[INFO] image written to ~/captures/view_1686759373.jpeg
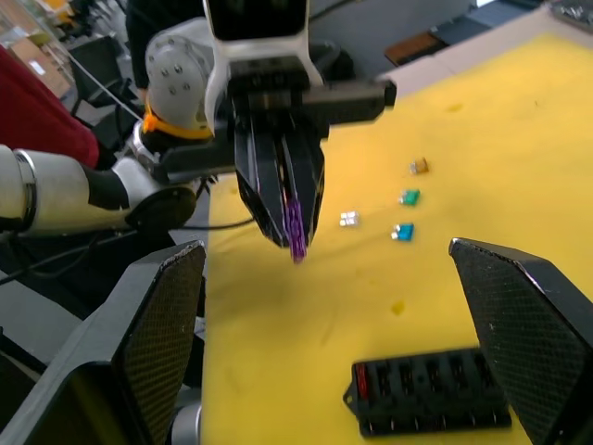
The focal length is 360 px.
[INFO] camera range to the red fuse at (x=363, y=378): 23.8cm
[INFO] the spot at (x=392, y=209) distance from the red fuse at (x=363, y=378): 18.3cm
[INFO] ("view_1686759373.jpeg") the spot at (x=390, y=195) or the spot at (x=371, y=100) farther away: the spot at (x=390, y=195)
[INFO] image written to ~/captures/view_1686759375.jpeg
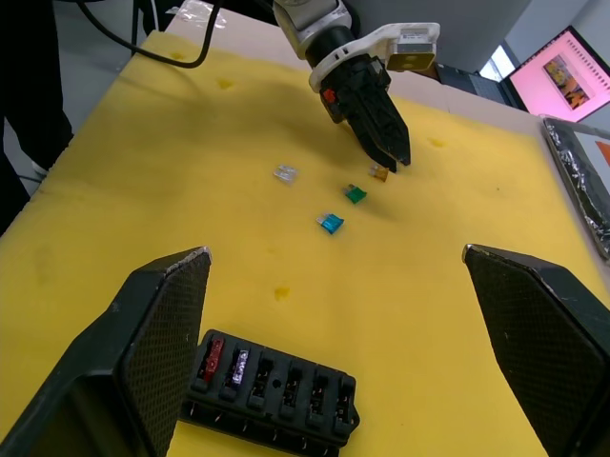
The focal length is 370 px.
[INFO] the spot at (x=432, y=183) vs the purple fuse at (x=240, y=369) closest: the purple fuse at (x=240, y=369)
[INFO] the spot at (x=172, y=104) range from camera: 34.4cm
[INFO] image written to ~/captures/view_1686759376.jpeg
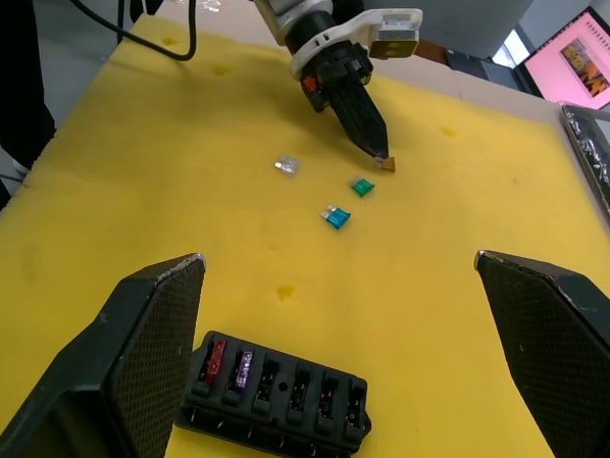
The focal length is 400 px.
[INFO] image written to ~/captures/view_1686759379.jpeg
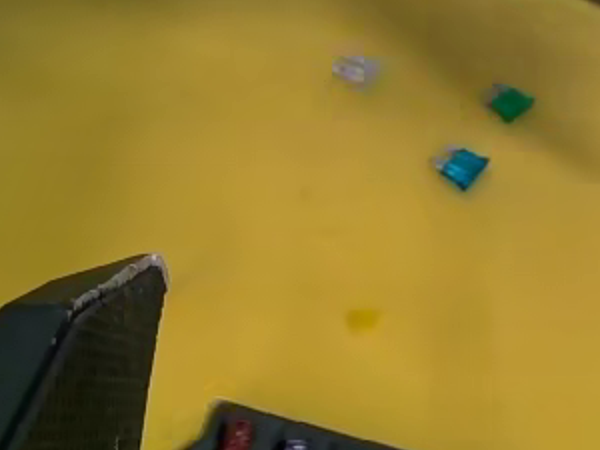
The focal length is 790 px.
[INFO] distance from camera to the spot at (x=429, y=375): 24.1cm
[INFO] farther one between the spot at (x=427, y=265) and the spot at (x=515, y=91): the spot at (x=515, y=91)
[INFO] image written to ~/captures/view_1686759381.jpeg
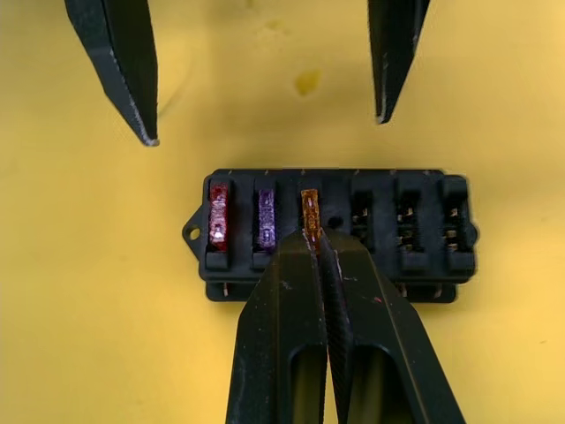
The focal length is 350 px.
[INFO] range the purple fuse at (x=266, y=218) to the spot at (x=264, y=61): 8.3cm
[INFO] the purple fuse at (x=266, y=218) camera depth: 10.9cm
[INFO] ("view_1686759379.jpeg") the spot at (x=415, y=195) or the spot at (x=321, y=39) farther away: the spot at (x=321, y=39)
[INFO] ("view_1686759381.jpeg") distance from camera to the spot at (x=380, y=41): 9.5cm
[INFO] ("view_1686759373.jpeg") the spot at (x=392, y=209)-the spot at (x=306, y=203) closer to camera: the spot at (x=306, y=203)
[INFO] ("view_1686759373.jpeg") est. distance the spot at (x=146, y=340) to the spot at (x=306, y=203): 7.0cm
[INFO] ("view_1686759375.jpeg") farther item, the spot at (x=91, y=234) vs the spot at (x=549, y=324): the spot at (x=91, y=234)
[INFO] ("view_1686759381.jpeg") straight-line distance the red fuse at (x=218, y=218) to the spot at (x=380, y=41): 7.0cm
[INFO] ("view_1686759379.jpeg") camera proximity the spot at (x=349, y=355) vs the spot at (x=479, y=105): the spot at (x=349, y=355)
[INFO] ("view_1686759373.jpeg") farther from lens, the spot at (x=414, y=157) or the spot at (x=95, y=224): the spot at (x=414, y=157)
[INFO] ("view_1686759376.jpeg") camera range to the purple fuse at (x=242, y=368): 19.1cm
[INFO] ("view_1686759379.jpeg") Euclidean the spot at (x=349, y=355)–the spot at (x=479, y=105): 13.1cm
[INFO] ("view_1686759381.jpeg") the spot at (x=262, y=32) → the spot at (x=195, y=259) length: 10.8cm
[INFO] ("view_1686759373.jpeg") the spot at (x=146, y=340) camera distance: 6.5cm
